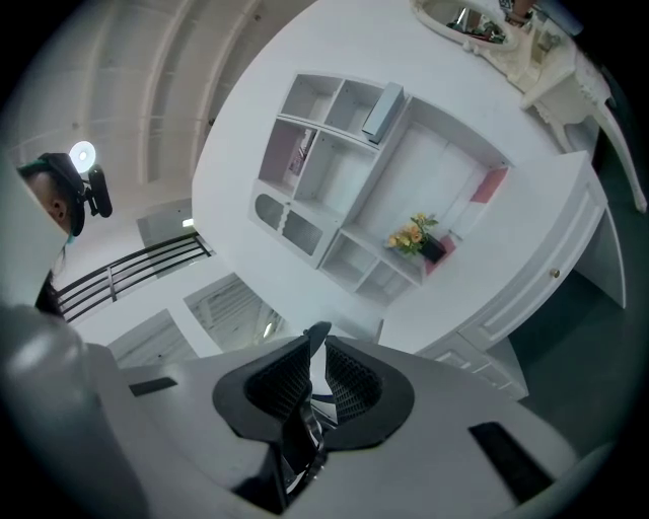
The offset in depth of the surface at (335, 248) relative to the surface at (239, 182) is -0.409m.
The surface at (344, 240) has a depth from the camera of 1.041m.
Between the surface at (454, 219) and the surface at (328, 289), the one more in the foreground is the surface at (454, 219).
